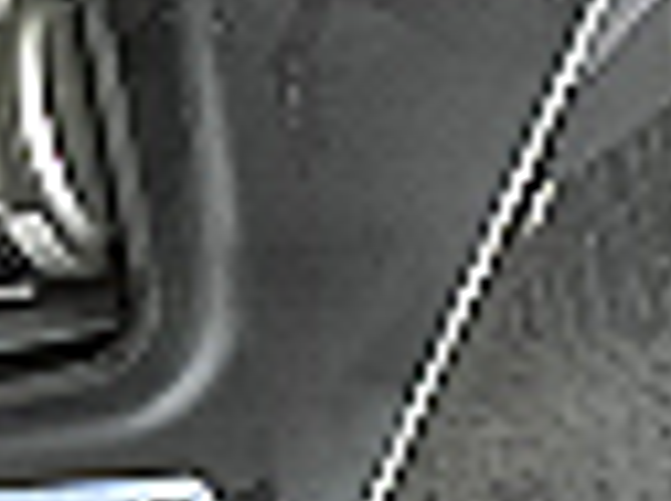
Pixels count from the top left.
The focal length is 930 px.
Depth reading at the surface at (271, 186) (cm)?
40.0
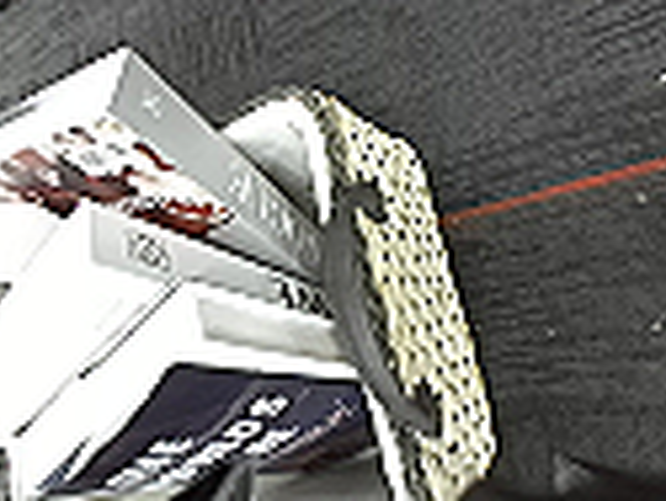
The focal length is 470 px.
Depth reading at the surface at (34, 359) (cm)?
24.3
